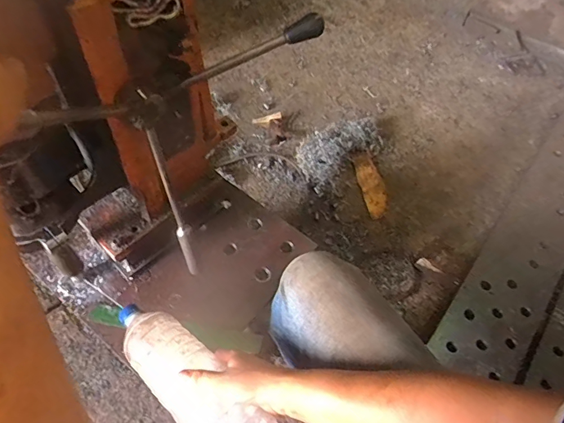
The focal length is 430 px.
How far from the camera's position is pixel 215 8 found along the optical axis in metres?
1.962

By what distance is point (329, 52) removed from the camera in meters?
1.846

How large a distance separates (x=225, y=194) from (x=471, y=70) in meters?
1.459

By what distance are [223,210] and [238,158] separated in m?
0.634

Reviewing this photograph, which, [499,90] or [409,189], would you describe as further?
[499,90]

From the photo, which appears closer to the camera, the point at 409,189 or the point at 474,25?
the point at 409,189

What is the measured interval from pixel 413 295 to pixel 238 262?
64.9cm

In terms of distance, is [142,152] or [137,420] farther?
[137,420]

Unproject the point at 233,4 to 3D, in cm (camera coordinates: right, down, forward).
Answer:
(-22.6, -96.1, 197.6)

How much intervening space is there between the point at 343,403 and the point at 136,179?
0.412 meters

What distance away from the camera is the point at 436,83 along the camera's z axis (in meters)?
1.748

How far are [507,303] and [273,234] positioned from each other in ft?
2.264

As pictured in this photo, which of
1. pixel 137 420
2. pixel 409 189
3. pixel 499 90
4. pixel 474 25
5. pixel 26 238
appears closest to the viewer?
pixel 26 238

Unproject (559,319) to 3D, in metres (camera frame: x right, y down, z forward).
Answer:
(0.734, 0.286, 1.130)

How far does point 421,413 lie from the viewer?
44.9cm

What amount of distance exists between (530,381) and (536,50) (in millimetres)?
1513

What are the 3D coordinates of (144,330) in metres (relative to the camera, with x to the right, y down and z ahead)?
(-0.196, 0.170, 0.607)

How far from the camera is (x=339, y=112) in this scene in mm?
1633

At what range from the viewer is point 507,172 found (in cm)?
148.1

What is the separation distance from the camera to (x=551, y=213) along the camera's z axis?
1.289m

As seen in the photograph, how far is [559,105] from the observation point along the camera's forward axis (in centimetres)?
168.3

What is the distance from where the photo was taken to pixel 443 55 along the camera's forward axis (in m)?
1.882

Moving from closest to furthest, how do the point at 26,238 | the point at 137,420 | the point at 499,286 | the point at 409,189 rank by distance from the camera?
the point at 26,238 < the point at 137,420 < the point at 499,286 < the point at 409,189
